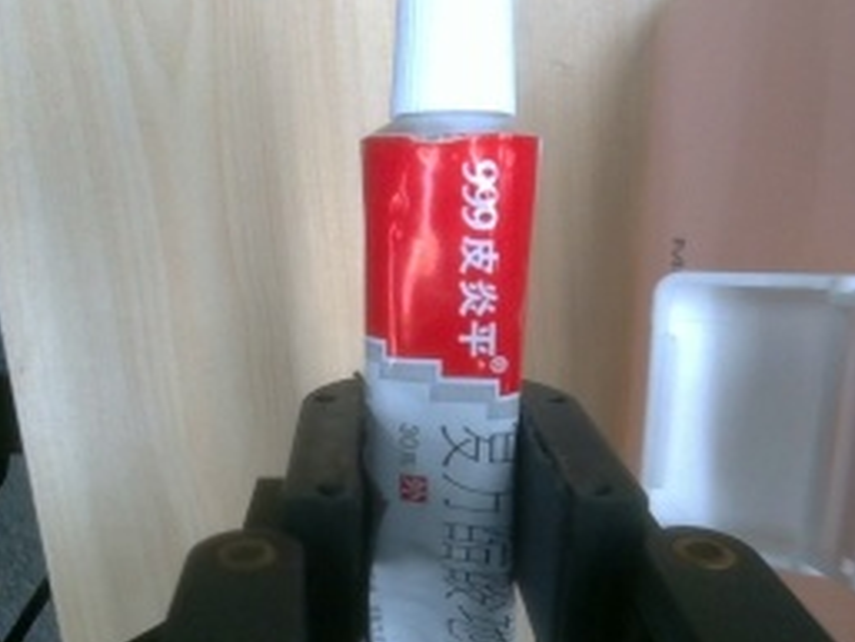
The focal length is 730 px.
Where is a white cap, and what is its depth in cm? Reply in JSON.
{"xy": [454, 48], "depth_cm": 6.6}
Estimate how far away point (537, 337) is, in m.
0.220
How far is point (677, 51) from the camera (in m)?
0.177
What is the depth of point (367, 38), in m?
0.201
